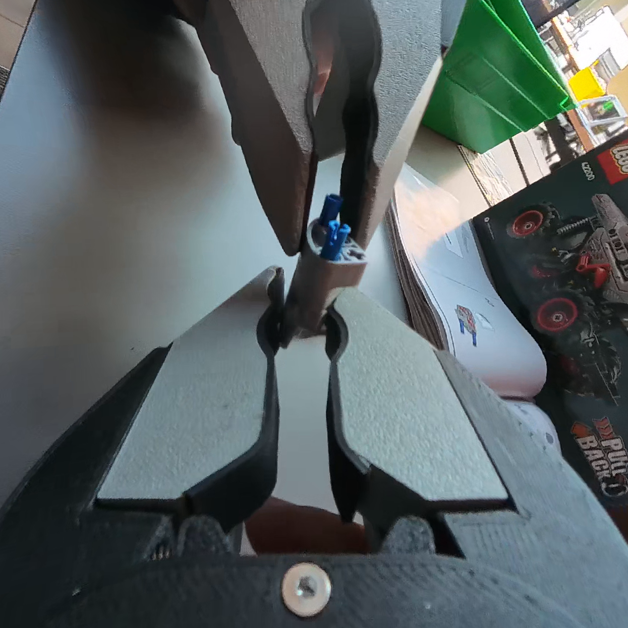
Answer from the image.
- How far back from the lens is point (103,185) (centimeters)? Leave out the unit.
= 15.5
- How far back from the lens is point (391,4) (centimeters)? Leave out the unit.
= 11.0
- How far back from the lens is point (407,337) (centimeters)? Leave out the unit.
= 10.1
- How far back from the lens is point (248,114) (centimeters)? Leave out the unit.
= 10.0
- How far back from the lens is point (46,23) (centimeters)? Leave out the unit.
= 16.4
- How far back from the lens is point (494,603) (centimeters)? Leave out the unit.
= 5.0
